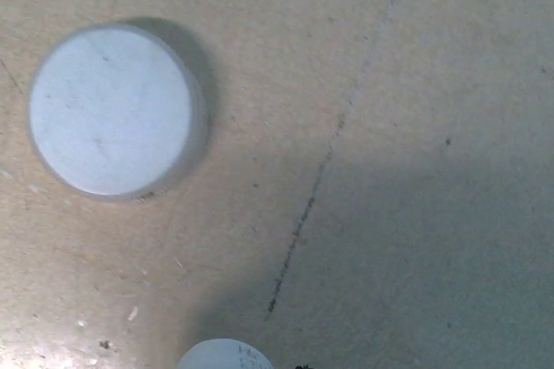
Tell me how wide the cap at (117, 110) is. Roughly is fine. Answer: 4 cm
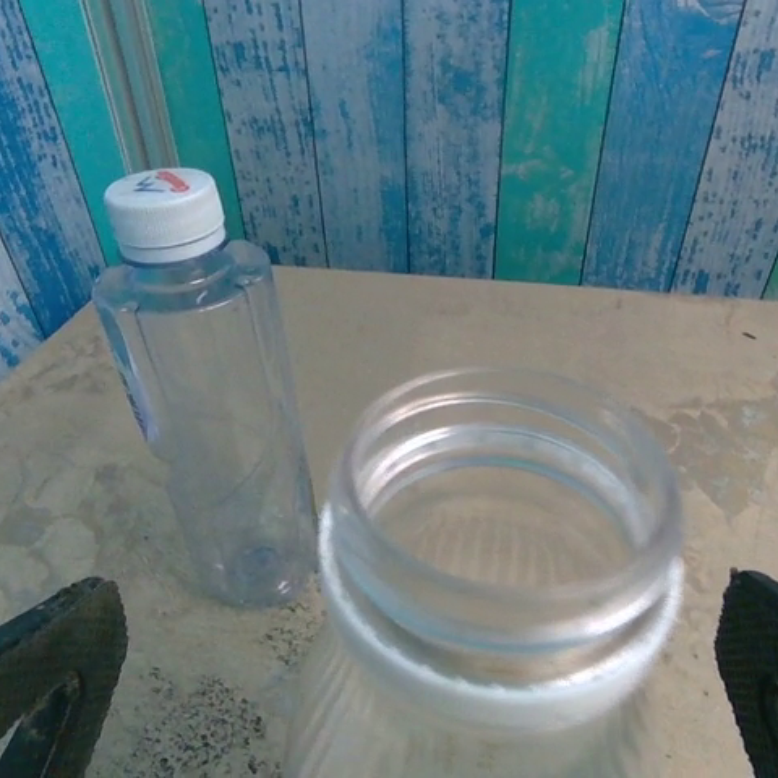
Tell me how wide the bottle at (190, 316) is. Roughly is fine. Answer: 5 cm
